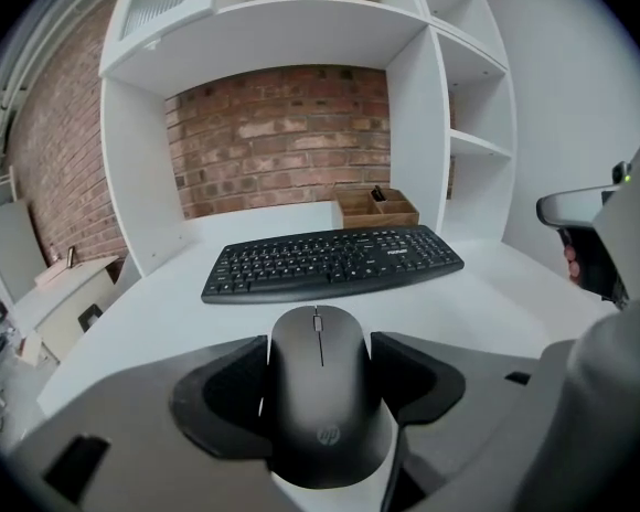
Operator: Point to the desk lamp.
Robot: desk lamp not found
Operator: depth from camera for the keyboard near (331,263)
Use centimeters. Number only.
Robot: 26
